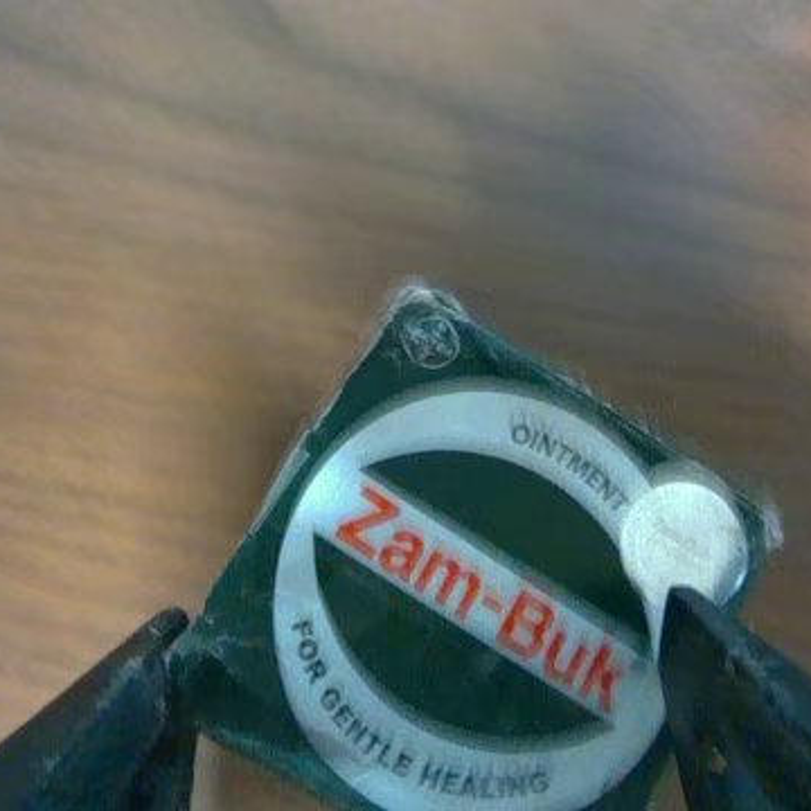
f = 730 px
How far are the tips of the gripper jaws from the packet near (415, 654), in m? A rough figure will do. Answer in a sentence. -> Measured from the fingertips, the packet near (415, 654) is 0.01 meters away.
